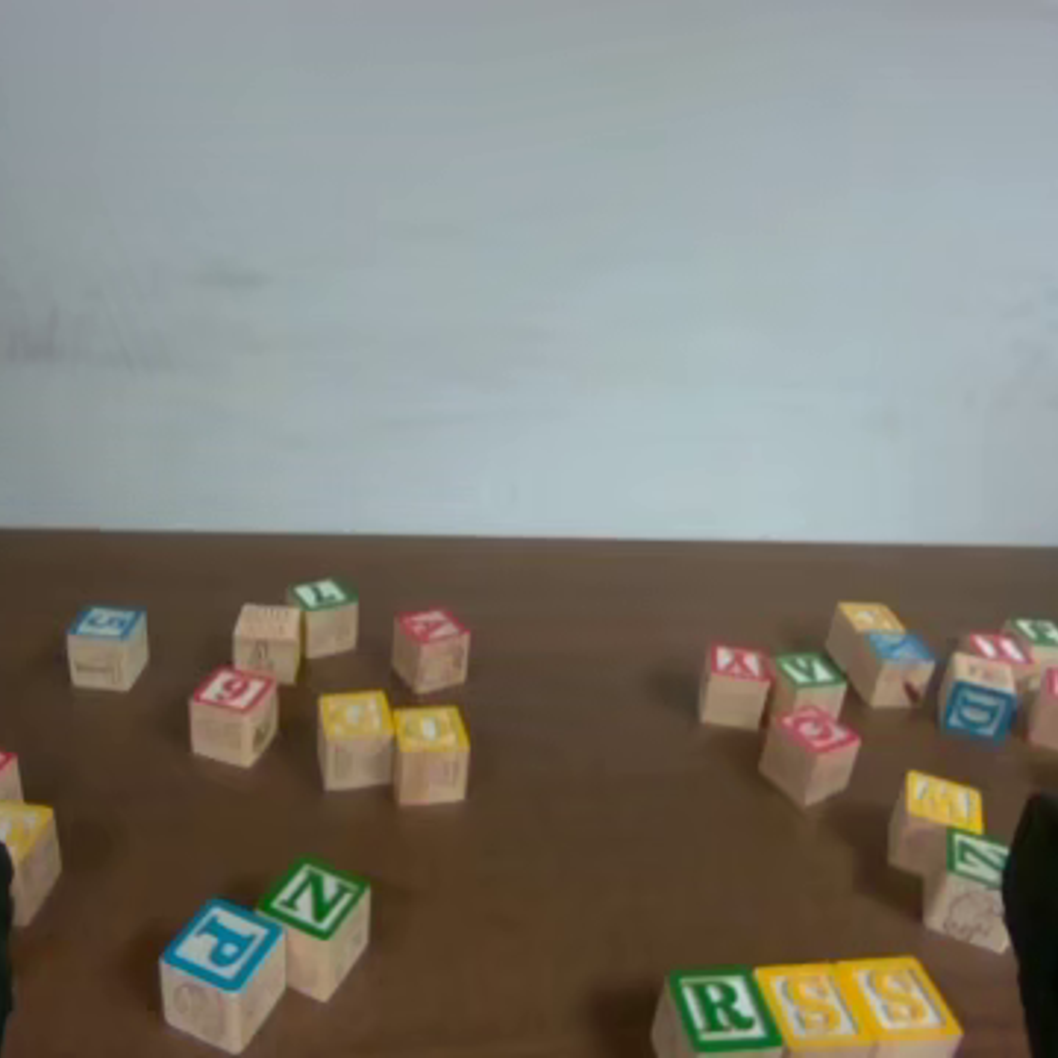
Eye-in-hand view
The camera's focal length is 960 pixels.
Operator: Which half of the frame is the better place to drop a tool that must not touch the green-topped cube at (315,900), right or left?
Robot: right
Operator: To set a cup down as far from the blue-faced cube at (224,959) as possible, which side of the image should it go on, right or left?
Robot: right
